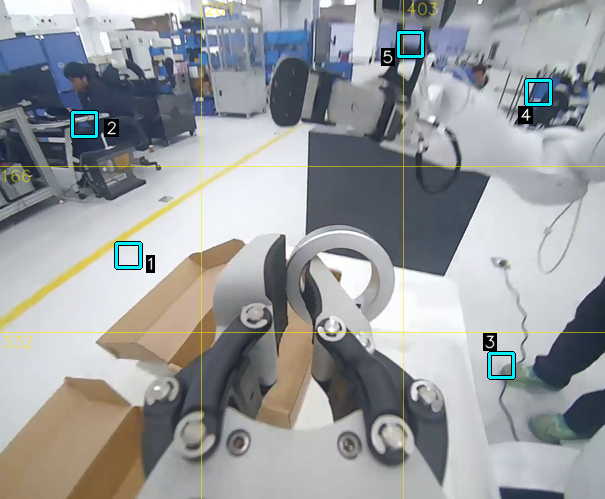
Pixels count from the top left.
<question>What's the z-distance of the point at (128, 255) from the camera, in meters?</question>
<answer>1.88 m</answer>
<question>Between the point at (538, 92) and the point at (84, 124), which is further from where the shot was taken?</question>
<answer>the point at (538, 92)</answer>
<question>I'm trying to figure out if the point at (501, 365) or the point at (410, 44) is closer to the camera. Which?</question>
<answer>the point at (410, 44)</answer>
